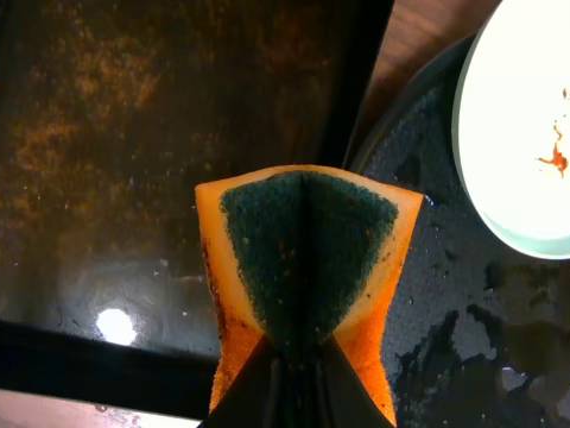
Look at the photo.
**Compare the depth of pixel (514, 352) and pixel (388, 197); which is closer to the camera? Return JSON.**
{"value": "pixel (388, 197)"}

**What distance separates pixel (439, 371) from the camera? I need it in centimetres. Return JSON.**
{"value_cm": 25.8}

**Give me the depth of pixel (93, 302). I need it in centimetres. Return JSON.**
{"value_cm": 21.1}

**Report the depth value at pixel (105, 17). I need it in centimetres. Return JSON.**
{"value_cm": 19.9}

